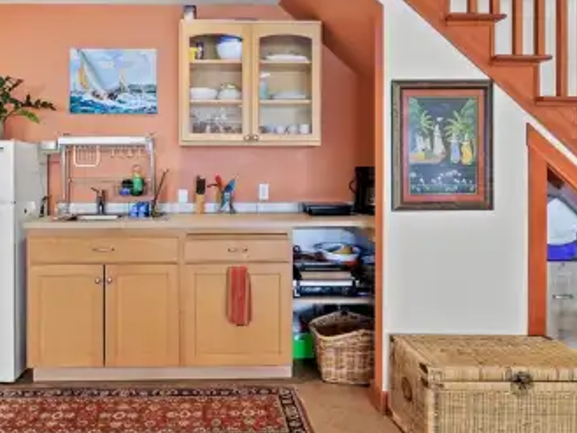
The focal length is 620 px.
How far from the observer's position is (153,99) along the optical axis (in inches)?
163

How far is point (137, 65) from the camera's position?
409 centimetres

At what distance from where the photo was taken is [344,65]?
167 inches

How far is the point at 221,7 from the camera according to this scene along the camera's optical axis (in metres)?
4.16

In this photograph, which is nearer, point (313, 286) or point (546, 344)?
point (546, 344)

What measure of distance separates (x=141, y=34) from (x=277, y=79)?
39.3 inches

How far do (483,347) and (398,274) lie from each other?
1.69ft

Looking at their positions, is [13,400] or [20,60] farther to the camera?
[20,60]

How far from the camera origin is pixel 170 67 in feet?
13.6

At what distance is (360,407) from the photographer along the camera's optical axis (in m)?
3.39

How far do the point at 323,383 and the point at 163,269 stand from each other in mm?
1131

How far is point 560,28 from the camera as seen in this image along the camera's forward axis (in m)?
3.25

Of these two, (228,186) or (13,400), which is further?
(228,186)

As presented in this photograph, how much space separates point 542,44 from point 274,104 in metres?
1.54

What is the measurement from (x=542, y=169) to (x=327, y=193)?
1.46 metres

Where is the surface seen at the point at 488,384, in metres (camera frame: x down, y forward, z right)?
(0.70, 2.78, 0.82)

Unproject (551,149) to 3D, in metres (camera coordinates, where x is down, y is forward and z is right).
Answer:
(-0.34, 3.27, 1.29)

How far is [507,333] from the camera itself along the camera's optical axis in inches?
132

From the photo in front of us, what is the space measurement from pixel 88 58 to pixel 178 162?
0.93m

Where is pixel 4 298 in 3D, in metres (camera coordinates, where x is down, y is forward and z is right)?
(0.47, 3.41, -1.61)

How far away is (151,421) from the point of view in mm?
3061
